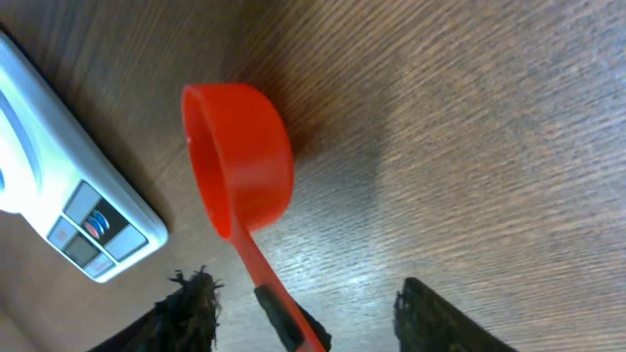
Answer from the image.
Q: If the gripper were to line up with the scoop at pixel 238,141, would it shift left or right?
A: Horizontally, the scoop at pixel 238,141 is offset from the gripper to the left.
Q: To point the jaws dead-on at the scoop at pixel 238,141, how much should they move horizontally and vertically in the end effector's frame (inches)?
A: The sideways and vertical offset from the gripper's axis to the scoop at pixel 238,141 is 0.9 inches to the left and 1.5 inches up.
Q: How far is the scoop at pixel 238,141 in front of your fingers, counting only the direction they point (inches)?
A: The fingertips would draw level with the scoop at pixel 238,141 after a forward move of 1.0 inches.
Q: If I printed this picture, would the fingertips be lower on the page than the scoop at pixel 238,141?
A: Yes.
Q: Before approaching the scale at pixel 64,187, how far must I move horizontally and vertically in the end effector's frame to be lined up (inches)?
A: Aligning the claw with the scale at pixel 64,187 in the gripper's frame takes 6.6 inches to the left and 1.0 inches down.
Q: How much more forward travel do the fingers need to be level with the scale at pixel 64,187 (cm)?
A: For the fingertips to be even with the scale at pixel 64,187, the arm must advance 11.8 centimeters.
